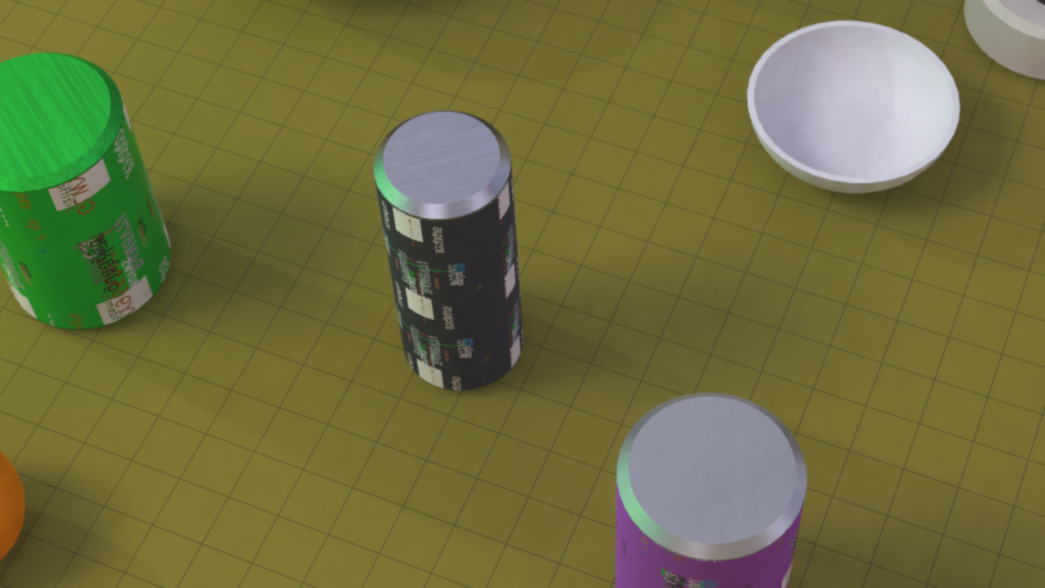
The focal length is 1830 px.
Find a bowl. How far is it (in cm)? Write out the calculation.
Position in the image: (852, 105)
Opposite edges: (748, 107), (959, 107)
Apparent size = 959 - 748 = 211 px
Physical size ≈ 9.6 cm
Distance = focal length · physical size / apparent size = 1830 · 9.6 / 211 = 83.3 cm
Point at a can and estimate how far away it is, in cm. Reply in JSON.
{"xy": [74, 196], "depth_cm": 74.5}
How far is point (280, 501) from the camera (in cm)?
77.1
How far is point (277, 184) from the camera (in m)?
0.86
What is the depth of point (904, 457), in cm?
77.1
